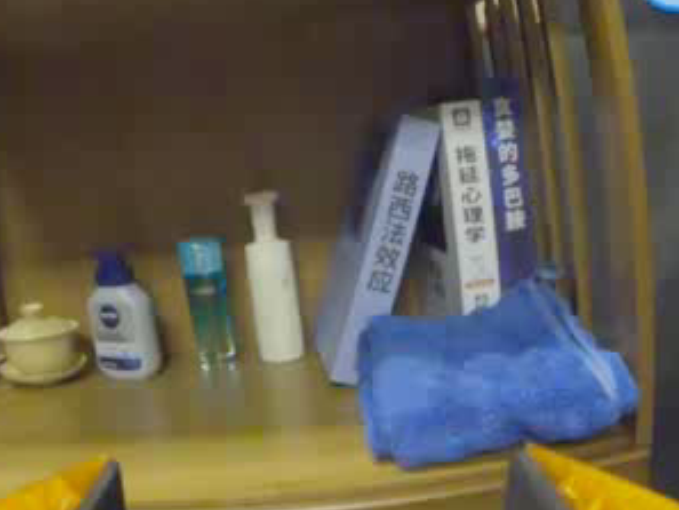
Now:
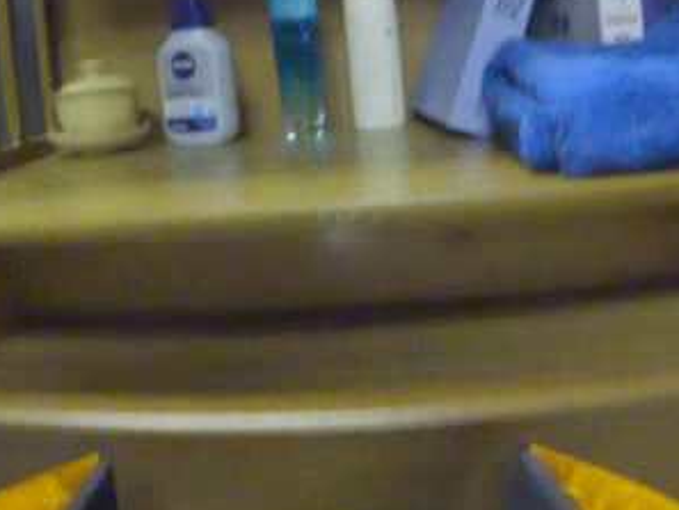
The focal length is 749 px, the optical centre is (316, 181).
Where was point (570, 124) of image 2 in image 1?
[400, 437]
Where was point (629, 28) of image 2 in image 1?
[487, 290]
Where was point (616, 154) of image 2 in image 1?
[436, 455]
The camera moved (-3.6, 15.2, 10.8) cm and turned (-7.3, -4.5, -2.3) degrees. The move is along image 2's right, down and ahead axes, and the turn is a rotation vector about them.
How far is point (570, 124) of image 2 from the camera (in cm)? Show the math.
In image 1: (400, 437)
Lens distortion: too large to triangulate
Depth ~ 32.5 cm
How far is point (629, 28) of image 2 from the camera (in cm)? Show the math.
In image 1: (487, 290)
Lens distortion: too large to triangulate
Depth ~ 48.1 cm
